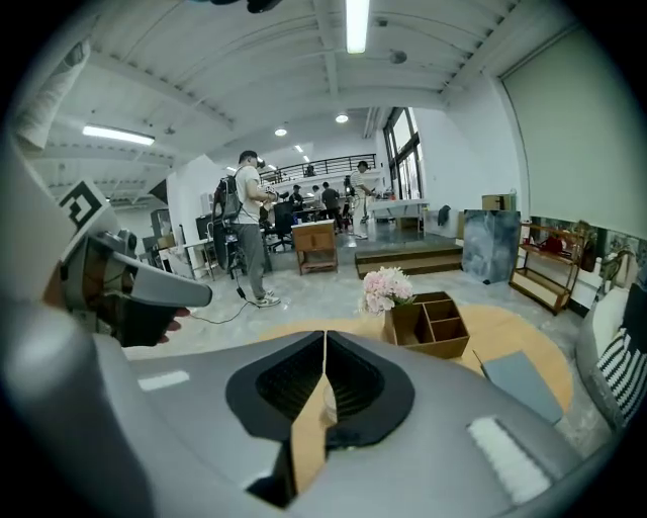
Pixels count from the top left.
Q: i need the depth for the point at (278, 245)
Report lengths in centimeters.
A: 301.9 cm or so.
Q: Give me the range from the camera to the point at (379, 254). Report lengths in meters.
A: 2.094 m or so.
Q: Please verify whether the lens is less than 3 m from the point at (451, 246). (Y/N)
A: Y
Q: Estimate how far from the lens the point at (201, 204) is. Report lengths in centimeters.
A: It's about 359.1 cm away.
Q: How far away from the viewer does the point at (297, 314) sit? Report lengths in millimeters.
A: Roughly 1316 mm.
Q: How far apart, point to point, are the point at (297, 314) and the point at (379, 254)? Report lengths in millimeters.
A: About 1393 mm apart.
